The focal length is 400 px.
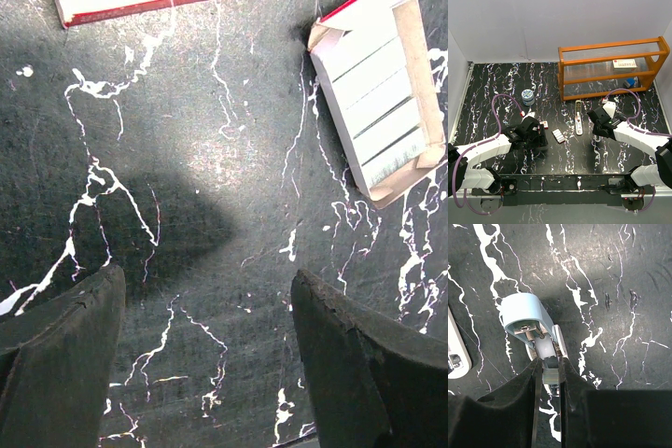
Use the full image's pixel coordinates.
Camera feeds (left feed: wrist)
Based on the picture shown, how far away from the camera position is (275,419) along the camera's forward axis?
0.228 m

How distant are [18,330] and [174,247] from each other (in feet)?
0.274

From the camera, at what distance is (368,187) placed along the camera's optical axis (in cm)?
18.3

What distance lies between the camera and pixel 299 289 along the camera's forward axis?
13.5 cm

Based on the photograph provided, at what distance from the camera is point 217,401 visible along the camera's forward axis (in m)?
0.205

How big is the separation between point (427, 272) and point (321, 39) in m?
0.148

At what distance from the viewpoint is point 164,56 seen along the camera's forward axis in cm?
13.5

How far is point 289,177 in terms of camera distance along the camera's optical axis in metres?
0.172

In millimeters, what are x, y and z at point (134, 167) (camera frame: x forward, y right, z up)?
(145, -33, 20)

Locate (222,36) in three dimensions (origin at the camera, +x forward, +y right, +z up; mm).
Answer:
(140, -1, 65)

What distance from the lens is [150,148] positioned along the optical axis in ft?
0.475

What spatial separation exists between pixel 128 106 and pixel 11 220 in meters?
0.055

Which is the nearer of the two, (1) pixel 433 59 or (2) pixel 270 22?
(2) pixel 270 22

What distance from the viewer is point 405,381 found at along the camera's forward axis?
63 millimetres

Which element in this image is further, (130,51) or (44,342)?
(130,51)

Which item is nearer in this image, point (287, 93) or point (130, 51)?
point (130, 51)

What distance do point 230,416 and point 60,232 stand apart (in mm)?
136
